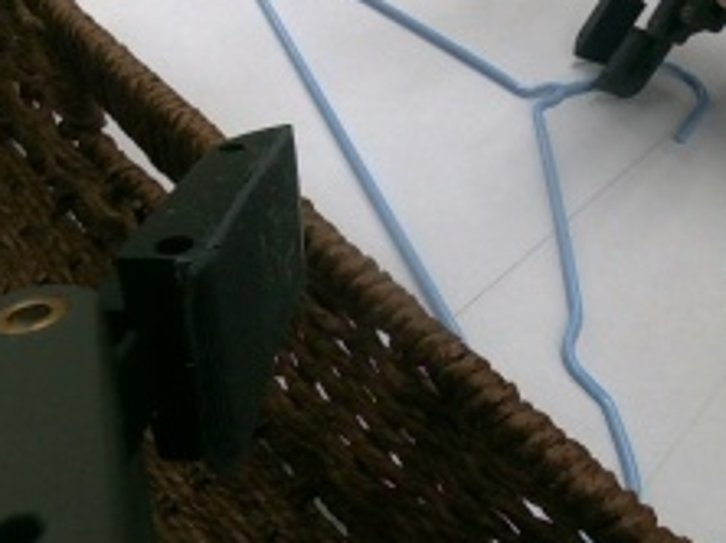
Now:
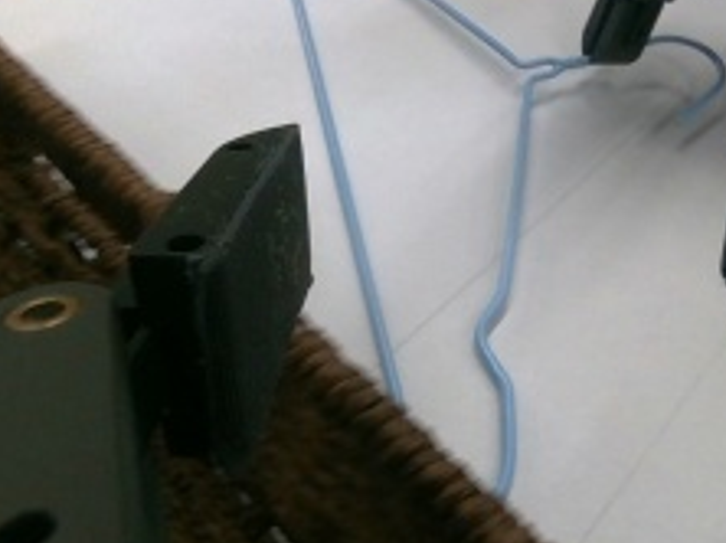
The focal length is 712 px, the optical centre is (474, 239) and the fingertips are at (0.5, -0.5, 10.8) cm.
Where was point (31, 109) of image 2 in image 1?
[119, 75]
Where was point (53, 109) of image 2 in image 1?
[141, 75]
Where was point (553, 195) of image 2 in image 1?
[566, 210]
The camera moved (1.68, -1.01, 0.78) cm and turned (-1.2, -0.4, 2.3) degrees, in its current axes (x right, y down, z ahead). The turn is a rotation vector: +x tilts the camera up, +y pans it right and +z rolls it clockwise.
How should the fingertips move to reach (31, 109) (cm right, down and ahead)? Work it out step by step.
Match in image 1: (119, 75)
Lens distortion: small
Without the rotation = (119, 75) rotated by (1.2, 0.4, -2.3) degrees = (117, 74)
Parallax in x = 117 − 31 = 86 px
Pixels from centre = 117 − 474 = -357 px
Depth = (focal length × move right − pixels from centre × move ahead) / parallax = (712 × 1.68 − (-357) × 0.78) / 86 = (1196.16 − (-278.46)) / 86 = 1474.62 / 86 = 17.1 cm
Right of the camera = (x − centre x) × depth / focal length = (31 − 474) × 17.1 / 712 = -10.6 cm
Down from the camera = (y − centre y) × depth / focal length = (109 − 239) × 17.1 / 712 = -3.1 cm
Offset = (right, down, depth) − fingertips = (-10.6, -3.1, 17.1) − (0.5, -0.5, 10.8) = (-11.1, -2.6, 6.3) cm
Between the fingers? no
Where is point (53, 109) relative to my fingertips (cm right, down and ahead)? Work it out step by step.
Match in image 1: (141, 75)
Lens distortion: small
Without the rotation = (141, 75) rotated by (1.2, 0.4, -2.3) degrees = (139, 73)
Parallax in x = 139 − 53 = 86 px
Pixels from centre = 139 − 474 = -335 px
Depth = (focal length × move right − pixels from centre × move ahead) / parallax = (712 × 1.68 − (-335) × 0.78) / 86 = (1196.16 − (-261.3)) / 86 = 1457.46 / 86 = 16.9 cm
Right of the camera = (x − centre x) × depth / focal length = (53 − 474) × 16.9 / 712 = -10.0 cm
Down from the camera = (y − centre y) × depth / focal length = (109 − 239) × 16.9 / 712 = -3.1 cm
Offset = (right, down, depth) − fingertips = (-10.0, -3.1, 16.9) − (0.5, -0.5, 10.8) = (-10.5, -2.6, 6.1) cm
Between the fingers? no
